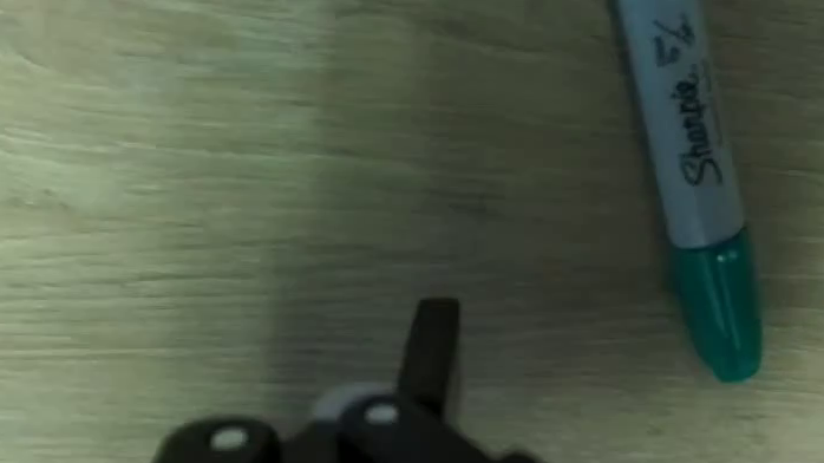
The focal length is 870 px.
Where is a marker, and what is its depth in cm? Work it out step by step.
Position in the image: (665, 36)
Endpoints: (650, 155), (728, 139)
Span in pixels = √((728 - 650)² + (155 - 139)²) = 80 px
Physical span ≈ 2.1 cm
Depth = focal length · physical span / span in pixels = 870 · 2.1 / 80 = 22.8 cm
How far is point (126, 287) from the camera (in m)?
0.234
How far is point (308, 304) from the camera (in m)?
0.245
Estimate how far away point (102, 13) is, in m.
0.201
